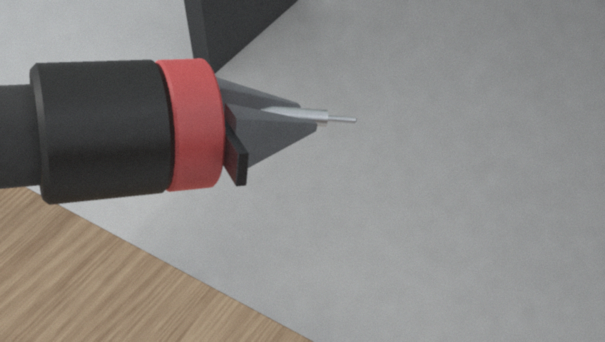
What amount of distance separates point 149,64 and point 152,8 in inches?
102.39

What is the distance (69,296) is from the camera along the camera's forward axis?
2.400 feet

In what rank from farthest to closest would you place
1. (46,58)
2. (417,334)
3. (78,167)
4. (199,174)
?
(46,58), (417,334), (199,174), (78,167)

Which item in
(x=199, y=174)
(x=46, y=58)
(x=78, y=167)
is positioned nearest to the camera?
(x=78, y=167)

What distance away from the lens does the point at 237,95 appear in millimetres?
409

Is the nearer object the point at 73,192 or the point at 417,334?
the point at 73,192

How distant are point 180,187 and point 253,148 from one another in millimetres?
45

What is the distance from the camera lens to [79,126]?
1.101 ft

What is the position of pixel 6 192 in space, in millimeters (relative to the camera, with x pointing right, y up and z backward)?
(-351, -26, -838)

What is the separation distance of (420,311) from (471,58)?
1114 mm

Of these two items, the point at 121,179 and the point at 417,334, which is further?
the point at 417,334

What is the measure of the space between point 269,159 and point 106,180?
6.114 ft

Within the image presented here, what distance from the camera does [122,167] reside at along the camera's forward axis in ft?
1.15

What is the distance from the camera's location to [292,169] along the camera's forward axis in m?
2.18

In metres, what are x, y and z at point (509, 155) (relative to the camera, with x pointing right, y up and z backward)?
(0.645, 0.048, -2.202)

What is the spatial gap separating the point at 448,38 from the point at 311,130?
2355mm

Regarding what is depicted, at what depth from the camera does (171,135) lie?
13.94 inches

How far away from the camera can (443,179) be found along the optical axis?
7.008ft

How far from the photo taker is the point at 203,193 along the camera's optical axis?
212.1cm

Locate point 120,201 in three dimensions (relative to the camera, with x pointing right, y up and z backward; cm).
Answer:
(-54.2, -9.3, -210.4)

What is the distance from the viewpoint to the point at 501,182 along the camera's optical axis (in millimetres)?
2122

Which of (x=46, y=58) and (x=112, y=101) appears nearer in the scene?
(x=112, y=101)

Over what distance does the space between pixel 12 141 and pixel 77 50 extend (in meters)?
2.46
